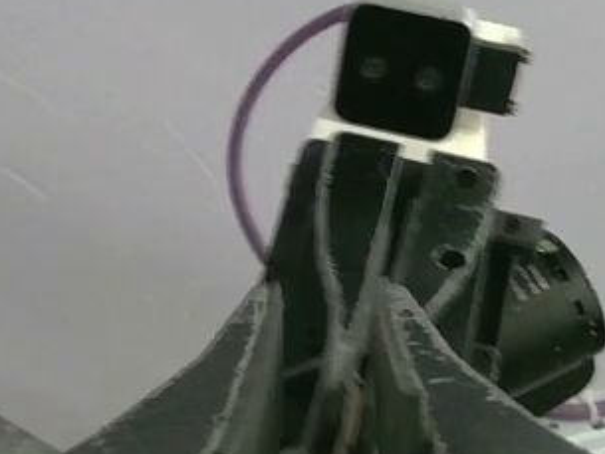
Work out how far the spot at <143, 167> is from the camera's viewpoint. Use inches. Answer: That's 28.3 in.
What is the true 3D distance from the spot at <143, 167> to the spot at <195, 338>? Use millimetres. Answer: Somewhere around 608 mm.
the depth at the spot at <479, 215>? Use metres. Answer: 0.238 m.
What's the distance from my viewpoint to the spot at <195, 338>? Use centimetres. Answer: Roughly 12.5 cm.
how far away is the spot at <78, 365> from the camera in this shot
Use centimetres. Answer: Roughly 76.7 cm.
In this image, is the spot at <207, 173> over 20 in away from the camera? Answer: Yes.
